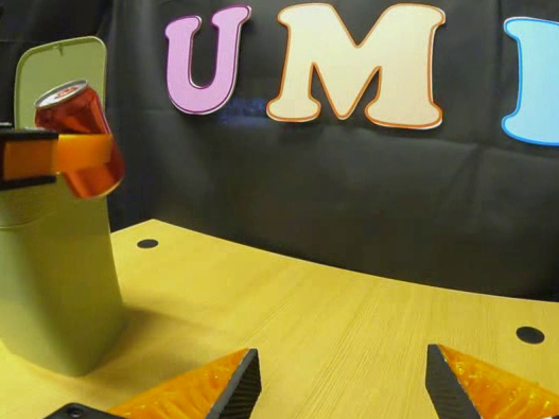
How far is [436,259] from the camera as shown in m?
0.642

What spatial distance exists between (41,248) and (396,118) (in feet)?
2.013

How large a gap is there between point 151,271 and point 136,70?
65.3cm

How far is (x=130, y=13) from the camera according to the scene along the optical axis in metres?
0.831

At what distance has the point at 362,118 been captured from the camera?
0.645 meters

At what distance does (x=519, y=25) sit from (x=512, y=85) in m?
0.146

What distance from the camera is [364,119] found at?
0.643 metres

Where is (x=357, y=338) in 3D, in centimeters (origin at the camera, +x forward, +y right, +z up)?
(47.9, 11.3, -21.9)

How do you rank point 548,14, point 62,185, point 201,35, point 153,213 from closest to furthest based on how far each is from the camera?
point 62,185 < point 548,14 < point 201,35 < point 153,213

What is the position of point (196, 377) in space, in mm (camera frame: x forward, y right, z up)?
(118, -35, -72)

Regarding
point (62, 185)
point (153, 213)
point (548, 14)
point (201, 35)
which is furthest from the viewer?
point (153, 213)

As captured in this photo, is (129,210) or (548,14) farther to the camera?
(129,210)

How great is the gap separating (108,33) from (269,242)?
877 mm

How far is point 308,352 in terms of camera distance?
1.472 feet

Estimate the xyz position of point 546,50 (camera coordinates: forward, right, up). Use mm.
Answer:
(440, 471, 352)

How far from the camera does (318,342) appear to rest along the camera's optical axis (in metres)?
0.474

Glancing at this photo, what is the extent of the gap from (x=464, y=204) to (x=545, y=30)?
438 millimetres

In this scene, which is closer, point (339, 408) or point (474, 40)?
point (339, 408)

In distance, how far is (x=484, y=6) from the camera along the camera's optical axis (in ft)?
1.567

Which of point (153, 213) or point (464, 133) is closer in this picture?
point (464, 133)

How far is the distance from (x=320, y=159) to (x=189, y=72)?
43.5cm

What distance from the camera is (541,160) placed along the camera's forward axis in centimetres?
49.9

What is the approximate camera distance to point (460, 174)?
0.581 m
